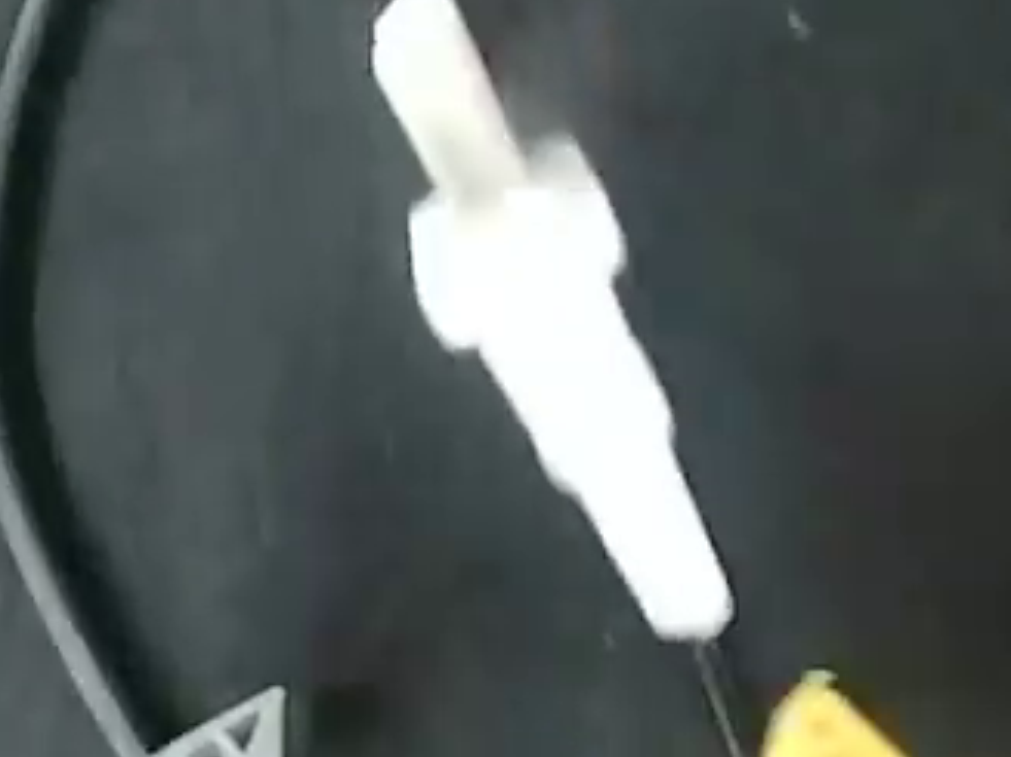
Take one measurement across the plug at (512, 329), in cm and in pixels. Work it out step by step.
Physical size ≈ 1.3 cm
Edge pixels: (450, 348), (616, 298)
Size in pixels = √((616 - 450)² + (348 - 298)²) = 173 px
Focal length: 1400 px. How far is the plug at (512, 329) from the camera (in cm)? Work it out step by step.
Distance from the camera = focal length × physical size / size in pixels = 1400 × 1.3 / 173 = 10.5 cm
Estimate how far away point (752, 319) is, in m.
0.111
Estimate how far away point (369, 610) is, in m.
0.119
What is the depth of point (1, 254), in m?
0.109
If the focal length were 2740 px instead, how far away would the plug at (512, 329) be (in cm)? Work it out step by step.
Distance from the camera = focal length × physical size / size in pixels = 2740 × 1.3 / 173 = 20.6 cm
